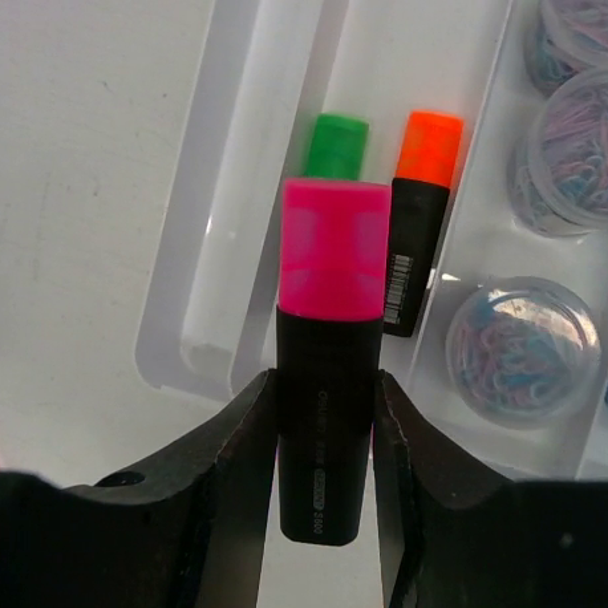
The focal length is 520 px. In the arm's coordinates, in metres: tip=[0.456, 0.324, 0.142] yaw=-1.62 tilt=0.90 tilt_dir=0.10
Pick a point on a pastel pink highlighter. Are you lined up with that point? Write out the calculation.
Pastel pink highlighter: pixel (336, 222)
Spot straight below the gripper: (327, 384)
Gap right in the image ≈ 0.008 m
Gap up in the image ≈ 0.040 m
Image right, in the arm's axes = (cos(yaw), sin(yaw)) = (cos(-1.62), sin(-1.62)) = (-0.049, -0.999)
Image up, in the arm's axes = (-sin(yaw), cos(yaw)) = (0.999, -0.049)
Move = gap right × image right + gap up × image up = 0.008 × (-0.049, -0.999) + 0.040 × (0.999, -0.049) = (0.040, -0.010) m
Target = tip + move = (0.456, 0.324) + (0.040, -0.010) = (0.496, 0.314) m
Distance to move = √(0.040² + (-0.010)²) = 0.041 m
Lined up (within 0.02 m)? 0.041 ≥ 0.02, so no
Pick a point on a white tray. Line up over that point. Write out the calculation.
White tray: pixel (377, 60)
Spot straight below the gripper: (327, 384)
Gap right in the image ≈ -0.001 m
Gap up in the image ≈ 0.149 m
Image right, in the arm's axes = (cos(yaw), sin(yaw)) = (cos(-1.62), sin(-1.62)) = (-0.049, -0.999)
Image up, in the arm's axes = (-sin(yaw), cos(yaw)) = (0.999, -0.049)
Move = gap right × image right + gap up × image up = -0.001 × (-0.049, -0.999) + 0.149 × (0.999, -0.049) = (0.149, -0.006) m
Target = tip + move = (0.456, 0.324) + (0.149, -0.006) = (0.605, 0.318) m
Distance to move = √(0.149² + (-0.006)²) = 0.149 m
Lined up before moving (within 0.02 m)? 0.149 ≥ 0.02, so no
